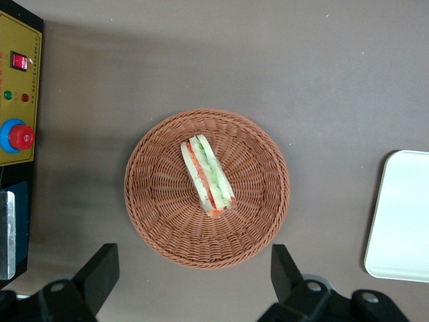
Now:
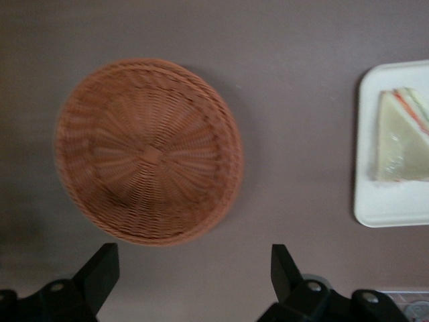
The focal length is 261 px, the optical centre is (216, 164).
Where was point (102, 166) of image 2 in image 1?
[158, 189]
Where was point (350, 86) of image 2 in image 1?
[377, 160]
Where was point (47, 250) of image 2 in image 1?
[81, 256]
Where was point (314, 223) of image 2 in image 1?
[329, 268]
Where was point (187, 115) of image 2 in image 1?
[244, 160]
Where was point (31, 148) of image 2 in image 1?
[94, 161]
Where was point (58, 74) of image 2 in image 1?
[138, 103]
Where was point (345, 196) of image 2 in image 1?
[359, 249]
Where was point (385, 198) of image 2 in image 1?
[391, 256]
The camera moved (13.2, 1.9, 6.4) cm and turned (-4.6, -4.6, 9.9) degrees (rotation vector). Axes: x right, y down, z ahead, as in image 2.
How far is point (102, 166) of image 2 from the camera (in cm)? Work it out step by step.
Match in image 1: (158, 189)
Lens distortion: small
With the camera's turn undone = (158, 189) rotated by (4.6, 4.6, -9.9) degrees = (183, 175)
Shift in x = 183 - 102 = 81 px
Pixels from centre = 183 - 216 = -33 px
Depth = (focal length * move right - pixels from centre * move ahead) / shift = (261 * 13.2 - (-33) * 6.4) / 81 = (3445.2 - (-211.2)) / 81 = 3656.4 / 81 = 45.1 cm
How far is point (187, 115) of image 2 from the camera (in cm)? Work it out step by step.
Match in image 1: (244, 160)
Lens distortion: small
With the camera's turn undone = (244, 160) rotated by (4.6, 4.6, -9.9) degrees = (263, 132)
Shift in x = 263 - 187 = 76 px
Pixels from centre = 263 - 216 = 47 px
Depth = (focal length * move right - pixels from centre * move ahead) / shift = (261 * 13.2 - 47 * 6.4) / 76 = (3445.2 - 300.8) / 76 = 3144.4 / 76 = 41.4 cm
